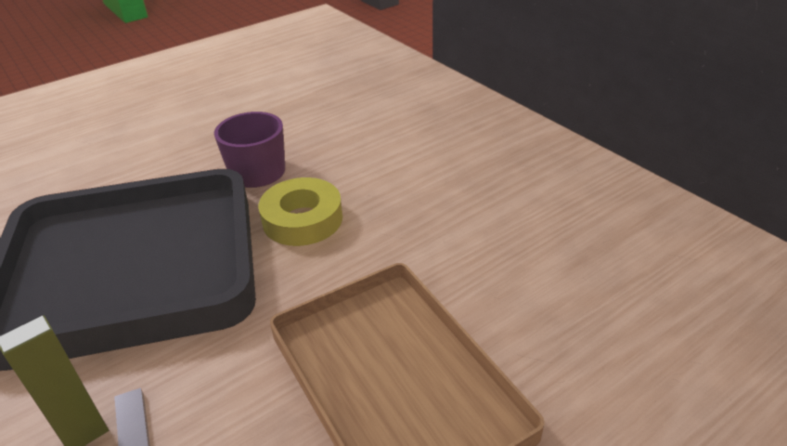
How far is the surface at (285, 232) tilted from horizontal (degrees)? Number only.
90

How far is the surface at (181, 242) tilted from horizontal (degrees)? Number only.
0

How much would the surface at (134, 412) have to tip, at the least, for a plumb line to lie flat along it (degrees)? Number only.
90

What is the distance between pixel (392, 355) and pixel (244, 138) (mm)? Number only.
272

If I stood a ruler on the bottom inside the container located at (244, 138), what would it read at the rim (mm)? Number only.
42

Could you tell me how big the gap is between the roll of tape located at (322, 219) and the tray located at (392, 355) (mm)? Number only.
67

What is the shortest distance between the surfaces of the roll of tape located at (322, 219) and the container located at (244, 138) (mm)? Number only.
27

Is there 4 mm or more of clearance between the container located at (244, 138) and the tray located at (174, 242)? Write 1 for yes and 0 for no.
1

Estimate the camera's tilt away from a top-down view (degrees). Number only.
51

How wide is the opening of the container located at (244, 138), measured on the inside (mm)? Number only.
52

